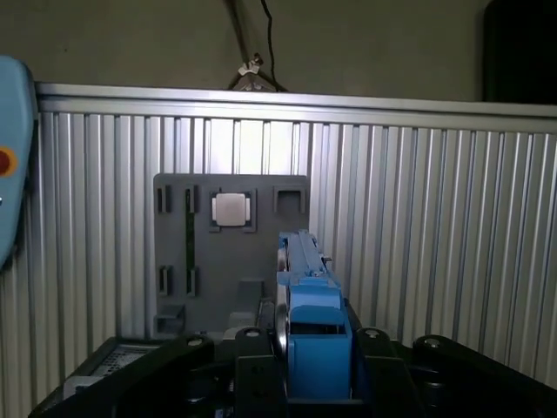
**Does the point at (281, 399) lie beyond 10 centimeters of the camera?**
No.

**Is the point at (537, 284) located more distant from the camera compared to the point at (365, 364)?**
Yes.

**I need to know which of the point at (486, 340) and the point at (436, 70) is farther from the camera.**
The point at (436, 70).

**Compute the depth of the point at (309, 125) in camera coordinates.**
~45.5 centimeters.

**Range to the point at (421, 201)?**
~46.7 centimeters.

